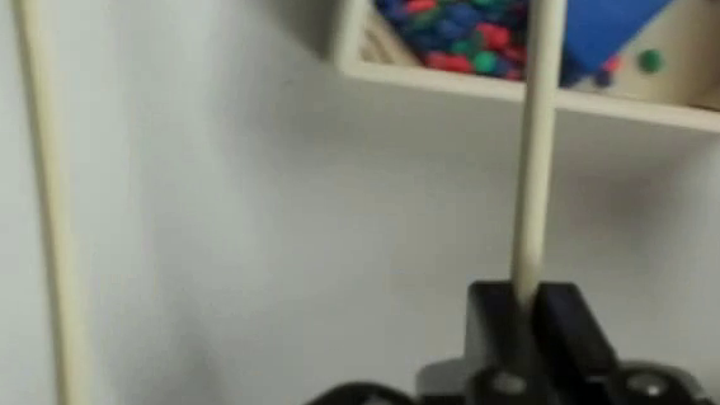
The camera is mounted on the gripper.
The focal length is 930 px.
Operator: Is the separation between the loose wooden stirrer @ column 52, row 205 and the camera under 20 inches?
Options: No | Yes
Robot: Yes
Operator: Roughly how far is the spot at column 75, row 14 from the spot at column 393, row 283 in the actual scene?
Options: 4.9 inches | 2.2 inches
Robot: 4.9 inches
Operator: Which is further off, the spot at column 192, row 126 or the spot at column 493, row 85?
Options: the spot at column 192, row 126 | the spot at column 493, row 85
Robot: the spot at column 192, row 126
Operator: What distance separates the spot at column 180, row 112 from the loose wooden stirrer @ column 52, row 205?
Options: 1.9 inches | 2.7 inches | 3.7 inches
Robot: 1.9 inches
